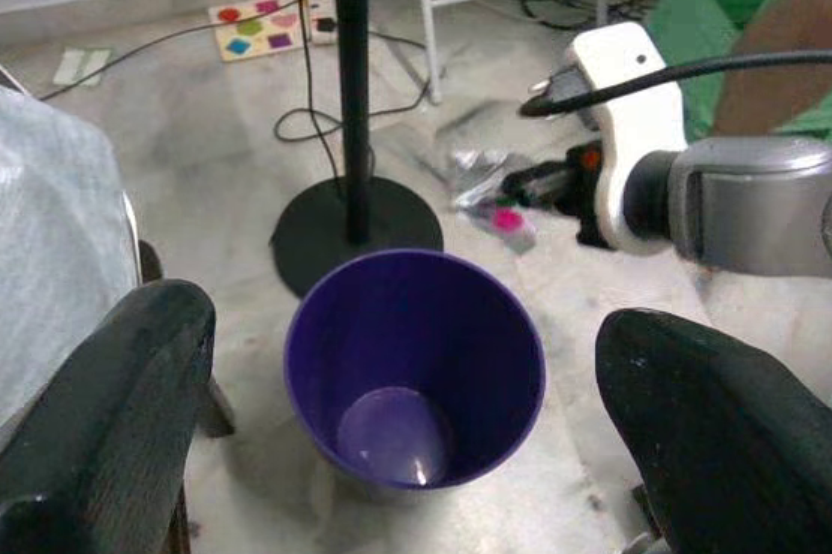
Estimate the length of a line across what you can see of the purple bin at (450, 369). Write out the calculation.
Physical size ≈ 26.7 cm
Endpoints: (285, 369), (544, 369)
Size in the image = 544 − 285 = 259 px
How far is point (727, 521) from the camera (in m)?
0.069
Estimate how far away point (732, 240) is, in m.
0.267
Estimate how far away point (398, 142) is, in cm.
114.0
